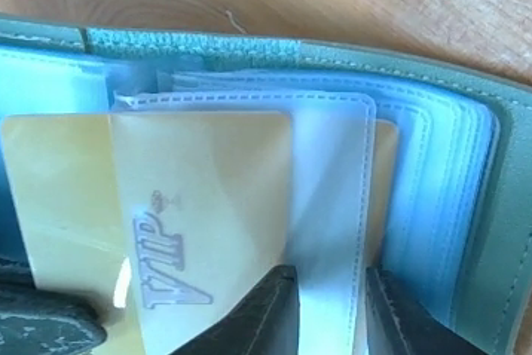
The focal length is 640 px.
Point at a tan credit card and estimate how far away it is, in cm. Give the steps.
Position in the image: (202, 162)
Edges: (129, 237), (285, 234)
Span in pixels = √((285 − 129)² + (237 − 234)²) = 156 px
Real span ≈ 3.4 cm
Depth = focal length × real span ÷ span in pixels = 640 × 3.4 ÷ 156 = 13.9 cm
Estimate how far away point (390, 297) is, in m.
0.118
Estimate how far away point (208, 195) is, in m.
0.135
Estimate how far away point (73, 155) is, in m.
0.130
